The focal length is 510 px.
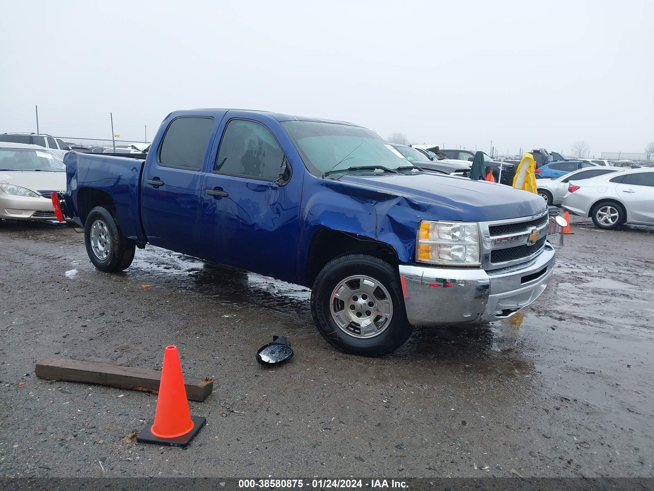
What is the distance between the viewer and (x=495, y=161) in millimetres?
20609

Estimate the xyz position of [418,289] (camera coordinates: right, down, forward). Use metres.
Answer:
(0.65, 0.31, 3.59)

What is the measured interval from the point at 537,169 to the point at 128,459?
926 inches

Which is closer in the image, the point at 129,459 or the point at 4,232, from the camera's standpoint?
the point at 129,459

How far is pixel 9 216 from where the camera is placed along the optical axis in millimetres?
9375

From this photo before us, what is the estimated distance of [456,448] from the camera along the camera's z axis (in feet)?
9.45

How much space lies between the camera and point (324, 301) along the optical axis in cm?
406

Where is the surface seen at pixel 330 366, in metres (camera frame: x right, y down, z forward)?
(0.03, 0.93, 3.89)

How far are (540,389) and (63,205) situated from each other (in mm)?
6235

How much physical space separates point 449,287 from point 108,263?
4.49 m

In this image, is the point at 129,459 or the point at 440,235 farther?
the point at 440,235

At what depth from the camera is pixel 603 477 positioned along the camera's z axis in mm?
2660

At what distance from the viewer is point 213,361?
3945 mm

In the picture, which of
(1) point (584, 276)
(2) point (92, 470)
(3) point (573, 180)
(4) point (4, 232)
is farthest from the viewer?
(3) point (573, 180)

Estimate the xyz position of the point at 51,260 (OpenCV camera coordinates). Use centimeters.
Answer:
(-393, 22, 720)

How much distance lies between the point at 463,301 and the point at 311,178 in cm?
158

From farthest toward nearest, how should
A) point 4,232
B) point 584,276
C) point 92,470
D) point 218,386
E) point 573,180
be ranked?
point 573,180, point 4,232, point 584,276, point 218,386, point 92,470

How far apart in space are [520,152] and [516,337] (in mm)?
31631

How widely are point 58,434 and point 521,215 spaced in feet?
11.5

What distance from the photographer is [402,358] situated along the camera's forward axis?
13.4 feet

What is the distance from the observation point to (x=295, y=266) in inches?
171

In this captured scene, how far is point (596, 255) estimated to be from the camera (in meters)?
8.77

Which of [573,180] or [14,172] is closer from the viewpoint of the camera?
[14,172]
